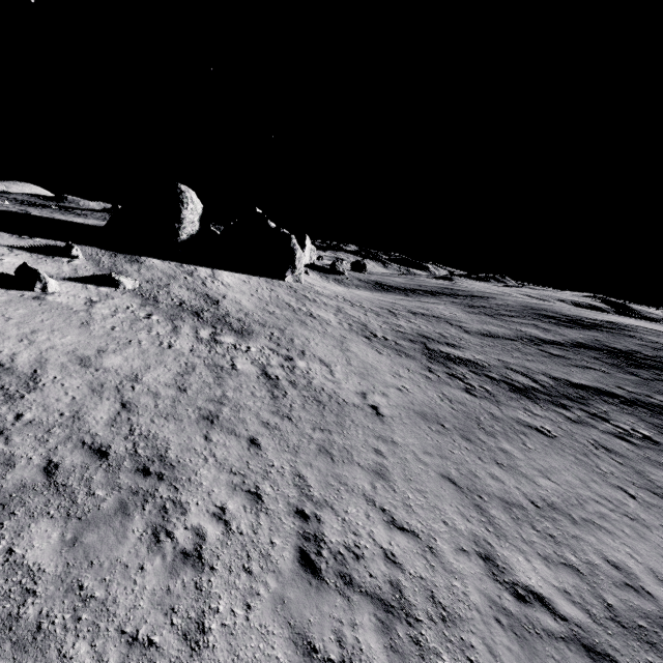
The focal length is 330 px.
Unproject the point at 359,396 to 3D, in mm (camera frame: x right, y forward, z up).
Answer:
(1361, 15836, -3093)

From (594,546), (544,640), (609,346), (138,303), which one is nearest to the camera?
(544,640)

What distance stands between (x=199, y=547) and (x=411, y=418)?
1012 cm

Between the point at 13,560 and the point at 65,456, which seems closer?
the point at 13,560

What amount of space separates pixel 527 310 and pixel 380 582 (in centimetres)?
5778

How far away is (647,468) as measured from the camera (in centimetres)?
1396

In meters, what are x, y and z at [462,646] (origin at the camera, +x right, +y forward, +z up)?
(2.44, 6.17, -5.87)

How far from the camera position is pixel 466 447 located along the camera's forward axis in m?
13.2

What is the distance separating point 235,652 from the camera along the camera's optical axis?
5359mm

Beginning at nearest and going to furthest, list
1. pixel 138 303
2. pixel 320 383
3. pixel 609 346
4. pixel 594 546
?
pixel 594 546 < pixel 320 383 < pixel 138 303 < pixel 609 346

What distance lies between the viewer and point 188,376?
13711 mm

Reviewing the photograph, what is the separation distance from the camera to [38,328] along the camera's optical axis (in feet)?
44.7

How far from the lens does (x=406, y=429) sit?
44.9ft

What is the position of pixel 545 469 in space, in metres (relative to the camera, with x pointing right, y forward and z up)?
(8.17, 12.66, -5.28)

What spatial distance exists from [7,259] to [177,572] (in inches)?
850

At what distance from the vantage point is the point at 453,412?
52.6ft

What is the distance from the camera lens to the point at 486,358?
1030 inches

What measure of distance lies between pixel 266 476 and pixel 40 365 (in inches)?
355

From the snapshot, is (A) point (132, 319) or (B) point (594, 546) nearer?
(B) point (594, 546)

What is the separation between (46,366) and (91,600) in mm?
9047

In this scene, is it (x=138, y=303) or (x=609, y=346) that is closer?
(x=138, y=303)

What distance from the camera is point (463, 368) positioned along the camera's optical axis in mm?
23109

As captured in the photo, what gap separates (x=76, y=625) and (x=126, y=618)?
698 millimetres
